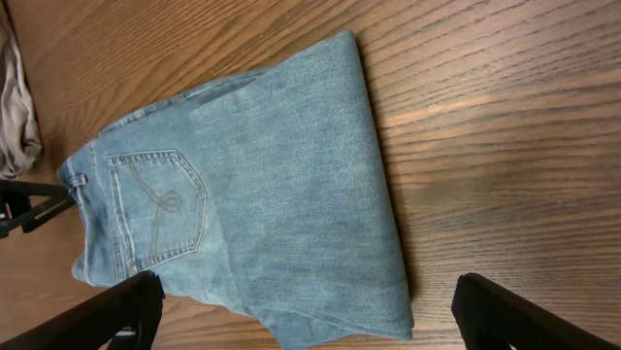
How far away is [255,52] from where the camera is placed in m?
0.28

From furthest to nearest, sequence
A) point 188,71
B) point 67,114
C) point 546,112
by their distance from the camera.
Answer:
1. point 67,114
2. point 188,71
3. point 546,112

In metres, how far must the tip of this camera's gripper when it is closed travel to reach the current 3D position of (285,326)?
0.23

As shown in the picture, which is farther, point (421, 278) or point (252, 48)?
point (252, 48)

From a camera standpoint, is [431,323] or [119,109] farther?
[119,109]

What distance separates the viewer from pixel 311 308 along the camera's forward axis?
0.27m

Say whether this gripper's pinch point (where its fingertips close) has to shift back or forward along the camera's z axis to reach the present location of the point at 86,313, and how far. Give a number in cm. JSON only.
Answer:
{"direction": "back", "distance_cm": 2.9}

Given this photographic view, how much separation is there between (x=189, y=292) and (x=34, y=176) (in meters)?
0.41

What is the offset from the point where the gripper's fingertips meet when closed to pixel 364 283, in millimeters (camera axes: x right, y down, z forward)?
(43, 48, 142)

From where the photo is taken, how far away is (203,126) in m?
0.29

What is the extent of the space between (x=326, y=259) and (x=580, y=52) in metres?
0.21

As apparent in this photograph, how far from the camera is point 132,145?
354 mm

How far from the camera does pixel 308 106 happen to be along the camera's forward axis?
23.7cm

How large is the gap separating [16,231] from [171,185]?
528 millimetres

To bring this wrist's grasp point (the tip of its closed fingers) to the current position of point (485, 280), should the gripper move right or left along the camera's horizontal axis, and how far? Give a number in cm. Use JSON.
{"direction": "right", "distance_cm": 4.8}

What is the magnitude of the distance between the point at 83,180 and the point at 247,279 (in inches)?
10.49

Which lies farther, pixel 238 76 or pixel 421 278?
pixel 238 76

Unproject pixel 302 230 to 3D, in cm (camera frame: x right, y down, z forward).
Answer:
(-0.5, 4.7, 25.9)

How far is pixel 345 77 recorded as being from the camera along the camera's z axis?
22.0 cm

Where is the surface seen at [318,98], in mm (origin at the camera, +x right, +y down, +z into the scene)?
(8, -55, 231)

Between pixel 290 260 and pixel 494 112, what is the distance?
18.8 cm

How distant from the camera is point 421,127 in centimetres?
22.2

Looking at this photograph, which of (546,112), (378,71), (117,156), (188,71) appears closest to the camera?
(546,112)

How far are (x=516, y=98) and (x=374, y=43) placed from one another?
0.10 metres

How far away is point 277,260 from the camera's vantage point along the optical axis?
27.6 cm

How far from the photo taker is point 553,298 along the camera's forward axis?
20.3 cm

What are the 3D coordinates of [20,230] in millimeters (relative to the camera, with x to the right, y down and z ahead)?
(-567, 113, 616)
